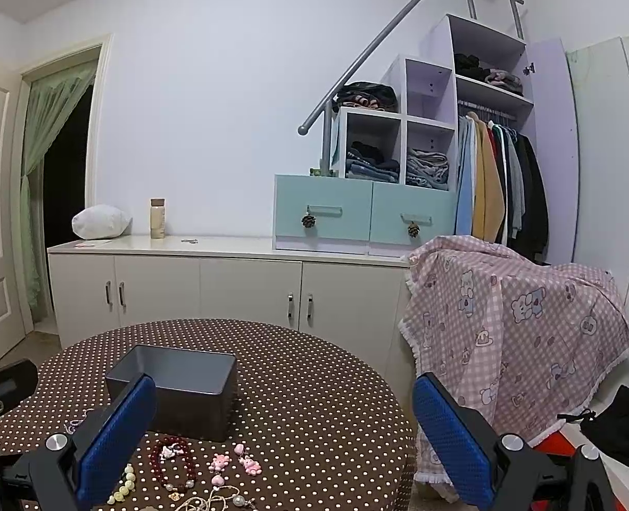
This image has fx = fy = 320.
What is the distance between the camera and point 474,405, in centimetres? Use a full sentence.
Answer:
Seen from the camera, point 474,405 lies at a depth of 68.6 centimetres.
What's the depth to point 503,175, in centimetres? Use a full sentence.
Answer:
The estimated depth of point 503,175 from the camera is 115.1 centimetres.
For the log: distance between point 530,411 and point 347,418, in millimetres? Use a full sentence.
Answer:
The actual distance between point 530,411 and point 347,418 is close to 802 millimetres.
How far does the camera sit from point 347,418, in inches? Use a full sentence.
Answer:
The estimated depth of point 347,418 from the camera is 14.1 inches.
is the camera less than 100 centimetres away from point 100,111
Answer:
No.
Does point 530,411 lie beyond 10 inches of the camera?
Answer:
Yes.
